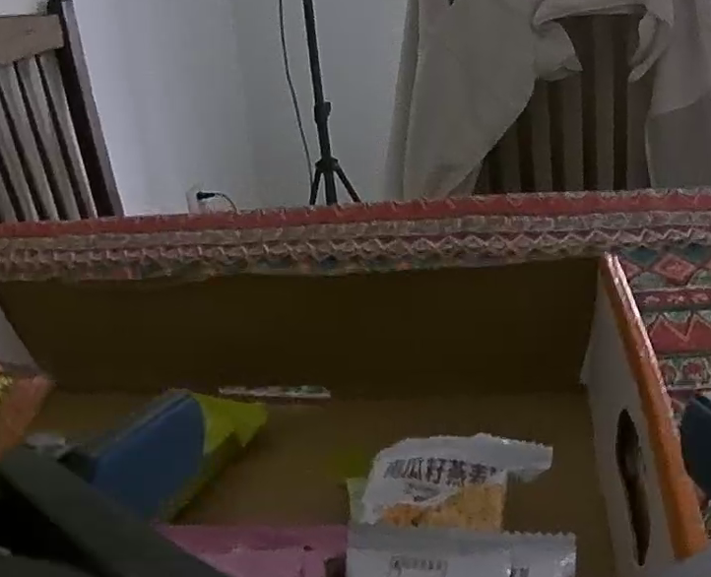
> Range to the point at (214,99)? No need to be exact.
It's roughly 174 cm from the lens.
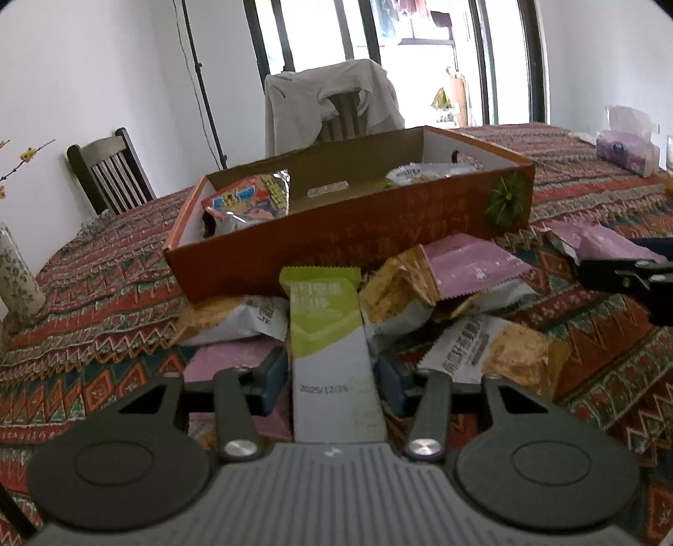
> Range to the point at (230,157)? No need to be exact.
It's roughly 172 cm from the lens.
